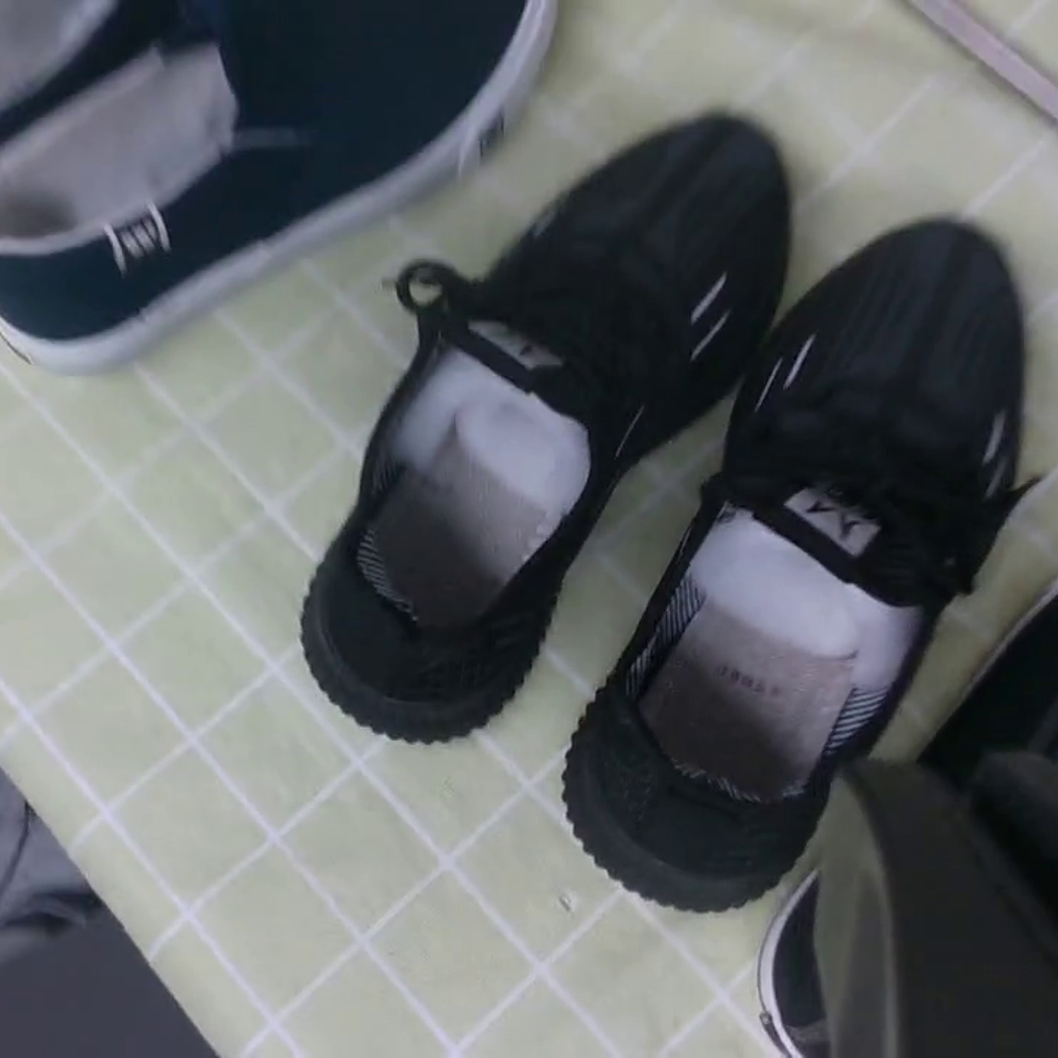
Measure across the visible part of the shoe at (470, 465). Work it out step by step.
Real size ≈ 25.3 cm
Opposite edges: (318, 682), (717, 118)
Apparent size = √((717 − 318)² + (682 − 118)²) = 691 px
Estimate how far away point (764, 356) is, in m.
0.483
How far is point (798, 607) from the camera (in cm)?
43.8
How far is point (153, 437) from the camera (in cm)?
52.7
